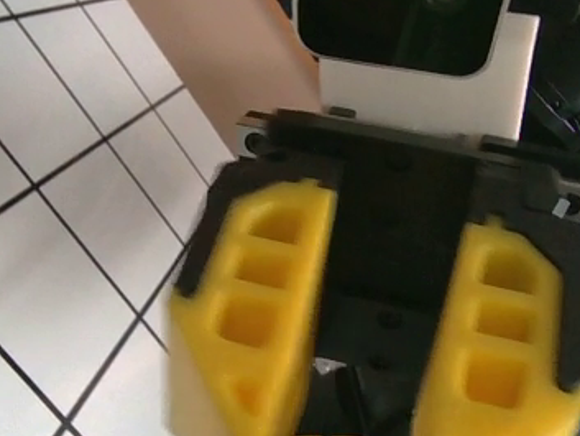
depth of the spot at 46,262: 361 millimetres
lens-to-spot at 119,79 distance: 537 millimetres
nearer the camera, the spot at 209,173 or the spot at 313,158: the spot at 313,158
